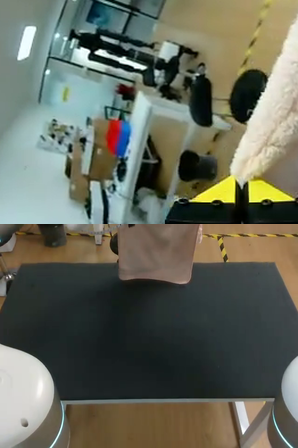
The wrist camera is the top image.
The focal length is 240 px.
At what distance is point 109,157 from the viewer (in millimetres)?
2761

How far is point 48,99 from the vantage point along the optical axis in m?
4.801

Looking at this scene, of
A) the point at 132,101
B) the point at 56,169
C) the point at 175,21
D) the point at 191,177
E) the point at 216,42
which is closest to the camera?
the point at 191,177

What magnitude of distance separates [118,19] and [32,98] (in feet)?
7.997

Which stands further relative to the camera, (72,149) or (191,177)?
(72,149)

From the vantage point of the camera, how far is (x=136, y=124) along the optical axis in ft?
5.833

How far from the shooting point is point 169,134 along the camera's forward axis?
9.385ft

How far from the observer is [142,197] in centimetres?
259.5

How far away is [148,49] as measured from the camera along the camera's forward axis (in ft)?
9.183

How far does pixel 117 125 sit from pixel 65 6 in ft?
11.051

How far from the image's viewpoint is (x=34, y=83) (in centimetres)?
463.6

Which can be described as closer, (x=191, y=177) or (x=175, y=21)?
(x=191, y=177)

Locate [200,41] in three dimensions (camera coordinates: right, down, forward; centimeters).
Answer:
(57.0, -80.2, 261.8)

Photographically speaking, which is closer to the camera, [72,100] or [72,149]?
[72,149]

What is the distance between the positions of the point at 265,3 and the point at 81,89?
13.197ft

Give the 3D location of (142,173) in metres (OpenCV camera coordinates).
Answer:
(-0.110, 0.753, 2.956)

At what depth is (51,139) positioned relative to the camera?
12.349 ft

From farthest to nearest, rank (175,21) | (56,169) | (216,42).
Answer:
(175,21)
(56,169)
(216,42)

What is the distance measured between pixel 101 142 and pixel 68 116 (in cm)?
228.1

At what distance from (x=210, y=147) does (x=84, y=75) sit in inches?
138.86

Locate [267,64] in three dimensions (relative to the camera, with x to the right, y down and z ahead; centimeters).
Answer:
(83.2, -33.8, 153.1)

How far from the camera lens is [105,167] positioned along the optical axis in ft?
9.150

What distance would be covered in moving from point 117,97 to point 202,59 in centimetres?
293.8
